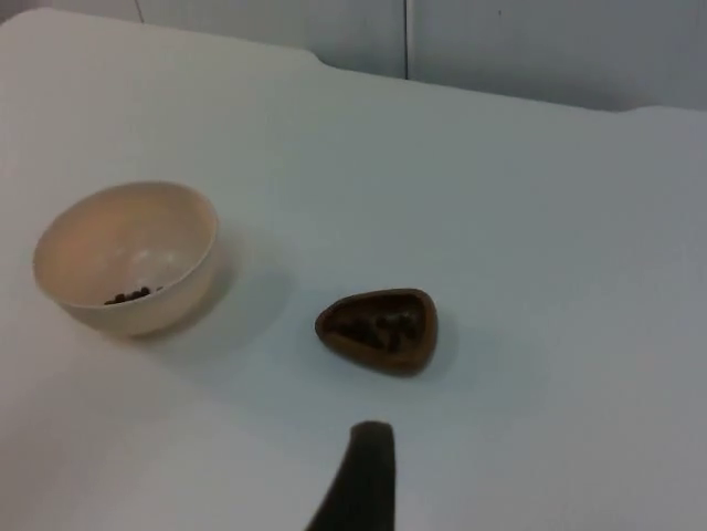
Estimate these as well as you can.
### Tell me how wide the bowl @ (134, 237) is.
A. 95.5 centimeters B. 26.7 centimeters C. 14.1 centimeters D. 50.5 centimeters
C.

### What depth does the camera see the bowl @ (134, 237) at?
A. 196.4 centimeters B. 59.9 centimeters C. 89.0 centimeters D. 132.2 centimeters
B.

